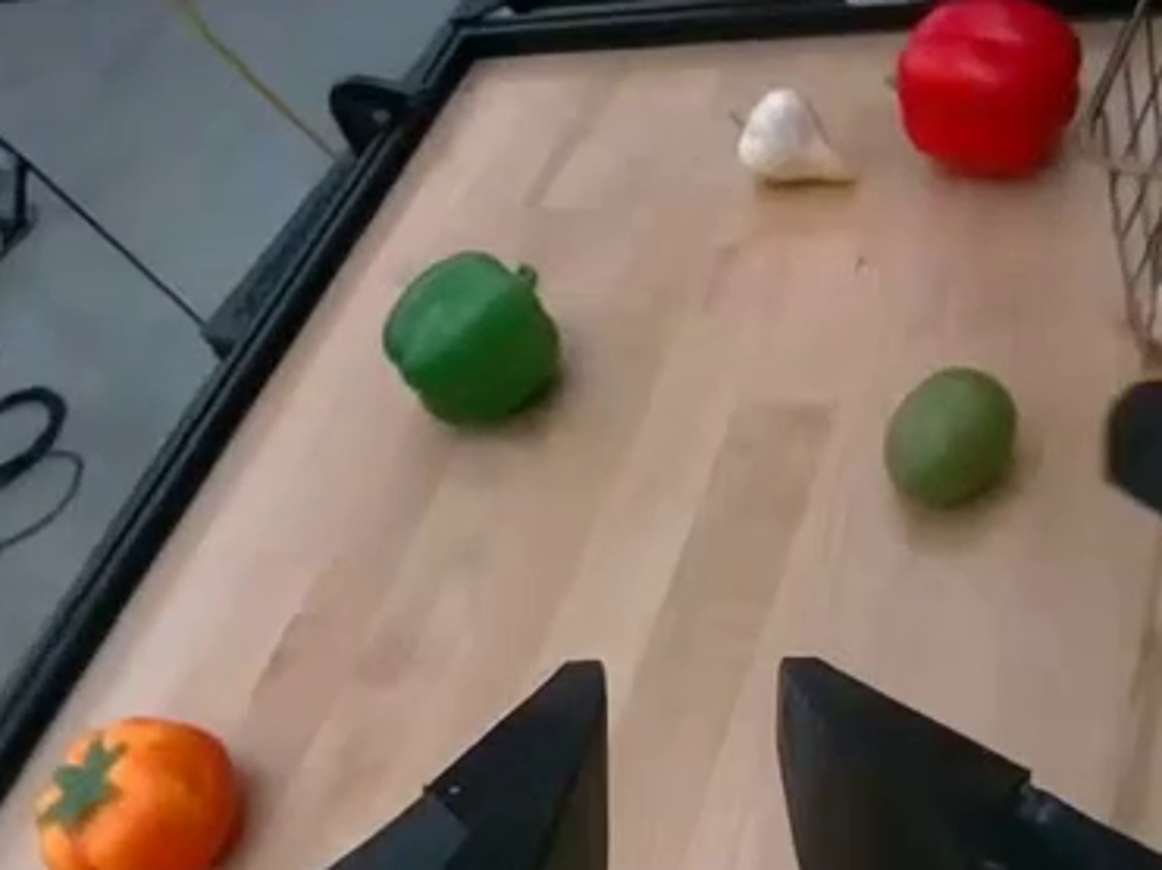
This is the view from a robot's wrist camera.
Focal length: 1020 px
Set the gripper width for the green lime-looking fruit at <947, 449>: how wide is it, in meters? Around 0.057 meters, I'd say.
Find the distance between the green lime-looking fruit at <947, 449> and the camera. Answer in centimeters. I'd say 40.8 centimeters.
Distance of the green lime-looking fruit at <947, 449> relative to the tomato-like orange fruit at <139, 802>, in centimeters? About 35.9 centimeters.
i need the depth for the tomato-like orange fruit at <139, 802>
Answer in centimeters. 41.5 centimeters, roughly.
